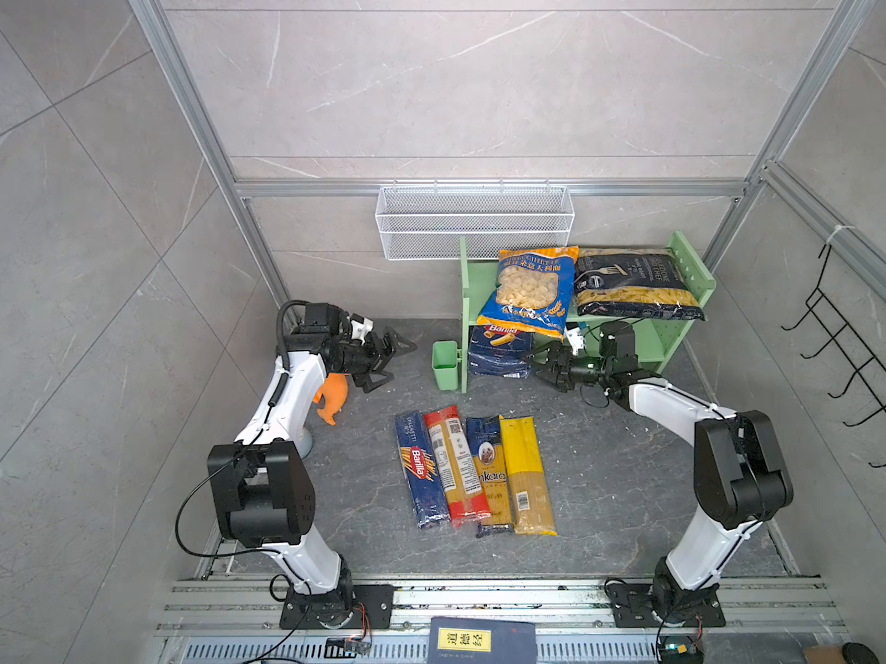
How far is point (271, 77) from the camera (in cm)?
77.4
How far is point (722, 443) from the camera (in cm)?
49.9
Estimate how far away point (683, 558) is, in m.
0.63
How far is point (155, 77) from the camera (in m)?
0.73
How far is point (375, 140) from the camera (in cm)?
86.0
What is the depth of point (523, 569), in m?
0.80
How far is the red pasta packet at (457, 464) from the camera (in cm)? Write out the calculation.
Endpoints: (443, 409), (471, 520)
True size ≈ 26.4 cm
Size in the image = √((471 - 443)² + (520 - 409)²) = 114 px
Focal length ≈ 400 px
Distance from the camera = focal length · true size / size in the image = 400 · 26.4 / 114 = 92.6 cm
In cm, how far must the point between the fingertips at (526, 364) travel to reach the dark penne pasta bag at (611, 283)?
24.5
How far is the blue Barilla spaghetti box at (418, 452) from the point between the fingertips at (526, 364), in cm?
31.1
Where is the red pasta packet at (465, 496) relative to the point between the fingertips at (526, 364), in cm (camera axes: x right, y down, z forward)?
-13.3, 27.8, -2.8
